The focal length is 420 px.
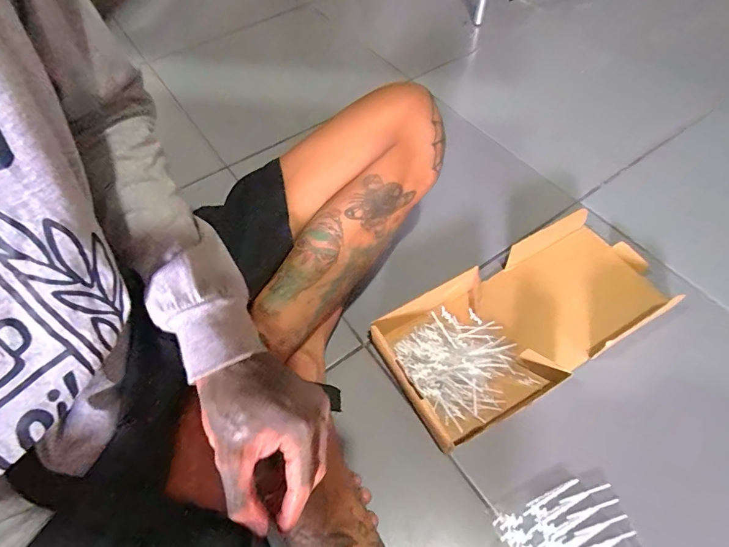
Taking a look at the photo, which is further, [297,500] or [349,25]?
[349,25]

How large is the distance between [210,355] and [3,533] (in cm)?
17.9

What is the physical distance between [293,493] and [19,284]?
0.721 feet

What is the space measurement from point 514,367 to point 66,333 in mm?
441

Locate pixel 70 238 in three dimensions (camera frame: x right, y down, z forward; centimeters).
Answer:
(-17.2, -2.1, 24.3)

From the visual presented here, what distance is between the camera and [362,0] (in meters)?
1.523

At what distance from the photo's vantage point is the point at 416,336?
1.714 feet

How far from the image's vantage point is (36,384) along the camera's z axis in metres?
0.264

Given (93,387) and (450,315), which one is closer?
(93,387)

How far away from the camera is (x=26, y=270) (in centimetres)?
23.6

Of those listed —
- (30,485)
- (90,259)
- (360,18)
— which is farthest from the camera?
(360,18)

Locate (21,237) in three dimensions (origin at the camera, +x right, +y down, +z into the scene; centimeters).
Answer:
(-18.9, -2.0, 22.8)

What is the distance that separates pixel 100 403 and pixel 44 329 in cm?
9.2

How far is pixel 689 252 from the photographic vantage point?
1.046m

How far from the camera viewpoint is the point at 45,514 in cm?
29.5

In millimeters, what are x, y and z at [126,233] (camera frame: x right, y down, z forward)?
(-191, -32, 334)

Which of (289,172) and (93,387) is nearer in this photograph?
(93,387)

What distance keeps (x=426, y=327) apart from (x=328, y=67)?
1476 mm

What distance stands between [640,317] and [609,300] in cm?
3.8

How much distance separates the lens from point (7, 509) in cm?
28.6

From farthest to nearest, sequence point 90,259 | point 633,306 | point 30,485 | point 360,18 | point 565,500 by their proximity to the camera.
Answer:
point 360,18
point 633,306
point 565,500
point 30,485
point 90,259

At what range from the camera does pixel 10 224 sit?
0.734 feet

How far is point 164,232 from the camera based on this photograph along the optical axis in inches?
13.38
